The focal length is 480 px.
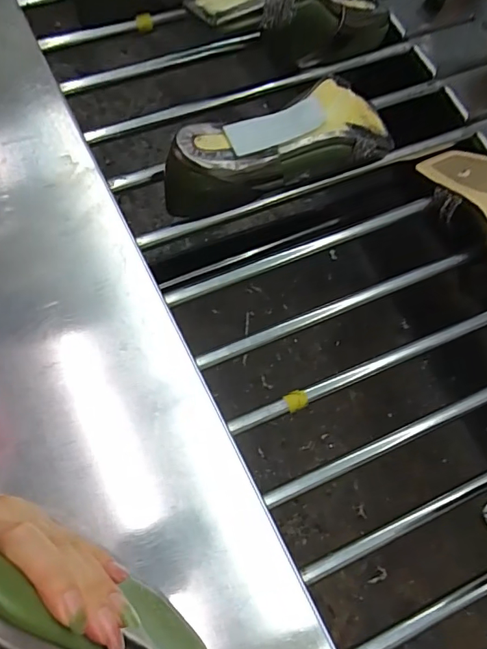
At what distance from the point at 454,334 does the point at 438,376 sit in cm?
20.9

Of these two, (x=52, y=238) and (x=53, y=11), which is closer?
(x=52, y=238)

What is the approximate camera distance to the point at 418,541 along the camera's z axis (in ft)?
1.828

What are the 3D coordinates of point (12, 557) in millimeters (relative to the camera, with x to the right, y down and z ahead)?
(-97, 97, 182)

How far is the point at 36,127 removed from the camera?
1.407 ft

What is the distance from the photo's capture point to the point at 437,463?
0.605m

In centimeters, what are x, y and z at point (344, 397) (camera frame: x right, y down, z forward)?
(12.6, 9.6, 61.7)

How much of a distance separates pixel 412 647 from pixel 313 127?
0.539 m

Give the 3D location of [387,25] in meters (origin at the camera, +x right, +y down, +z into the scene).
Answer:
(0.152, -0.315, 0.589)

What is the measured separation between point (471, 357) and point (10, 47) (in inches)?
23.97

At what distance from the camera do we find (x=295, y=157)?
457 millimetres

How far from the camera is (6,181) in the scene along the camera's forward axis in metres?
0.403

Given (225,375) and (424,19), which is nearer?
(225,375)

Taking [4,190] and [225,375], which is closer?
[4,190]

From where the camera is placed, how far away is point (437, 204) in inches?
20.12

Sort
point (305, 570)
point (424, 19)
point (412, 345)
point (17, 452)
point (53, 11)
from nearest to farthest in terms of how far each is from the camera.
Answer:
point (17, 452)
point (305, 570)
point (412, 345)
point (53, 11)
point (424, 19)

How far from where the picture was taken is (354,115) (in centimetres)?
47.5

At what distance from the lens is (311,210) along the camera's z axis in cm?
72.7

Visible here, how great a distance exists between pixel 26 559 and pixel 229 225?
545mm

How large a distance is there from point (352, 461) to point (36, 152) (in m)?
0.371

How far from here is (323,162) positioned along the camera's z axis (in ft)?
1.560

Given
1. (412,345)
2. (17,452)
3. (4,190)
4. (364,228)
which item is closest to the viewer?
(17,452)

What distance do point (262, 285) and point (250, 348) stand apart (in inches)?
9.25
